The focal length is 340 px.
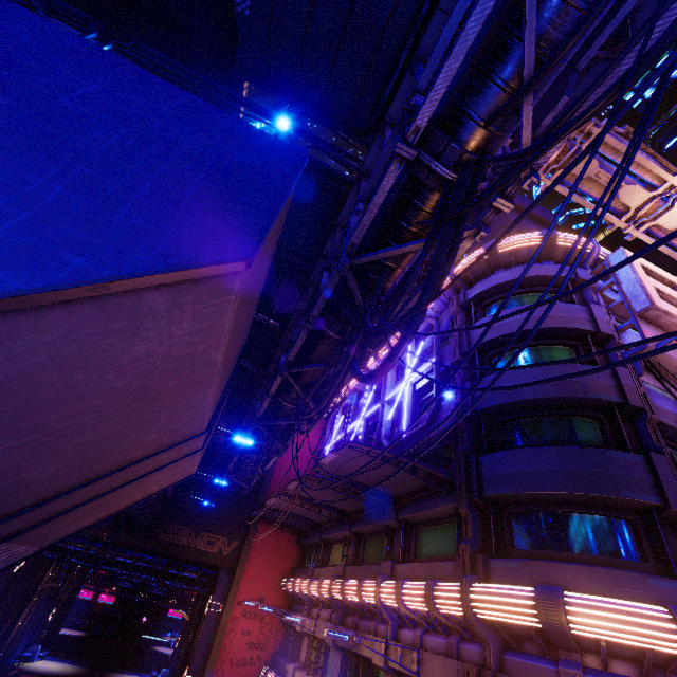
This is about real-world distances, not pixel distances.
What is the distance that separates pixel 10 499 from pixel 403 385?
602 inches

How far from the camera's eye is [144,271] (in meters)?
3.05

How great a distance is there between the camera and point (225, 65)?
52.9m

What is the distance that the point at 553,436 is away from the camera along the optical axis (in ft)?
35.9

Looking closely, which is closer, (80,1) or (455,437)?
(455,437)

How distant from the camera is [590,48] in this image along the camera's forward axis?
491 cm

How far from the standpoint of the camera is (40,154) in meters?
3.31

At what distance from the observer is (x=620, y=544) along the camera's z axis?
28.9ft

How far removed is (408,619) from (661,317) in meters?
14.1

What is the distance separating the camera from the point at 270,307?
16.7m

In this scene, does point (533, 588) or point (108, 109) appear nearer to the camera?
point (108, 109)

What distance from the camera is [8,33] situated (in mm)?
4105

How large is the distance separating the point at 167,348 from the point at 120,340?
2.18ft

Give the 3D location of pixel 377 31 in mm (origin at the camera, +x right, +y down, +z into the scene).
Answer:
(934, -7433, 8188)

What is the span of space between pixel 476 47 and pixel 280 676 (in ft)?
92.2

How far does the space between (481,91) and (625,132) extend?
14510mm

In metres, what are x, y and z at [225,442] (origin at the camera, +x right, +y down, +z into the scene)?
(-10.20, 9.43, 30.64)

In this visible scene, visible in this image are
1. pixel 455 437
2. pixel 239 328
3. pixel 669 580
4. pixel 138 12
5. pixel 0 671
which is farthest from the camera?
pixel 138 12

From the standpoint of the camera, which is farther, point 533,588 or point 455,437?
point 455,437

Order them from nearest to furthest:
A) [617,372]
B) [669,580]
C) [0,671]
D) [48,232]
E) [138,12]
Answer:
[48,232]
[669,580]
[617,372]
[0,671]
[138,12]

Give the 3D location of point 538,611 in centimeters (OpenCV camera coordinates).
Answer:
(452, 617, 764)

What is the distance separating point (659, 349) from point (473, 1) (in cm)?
764

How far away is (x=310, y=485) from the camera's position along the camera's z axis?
16.4m
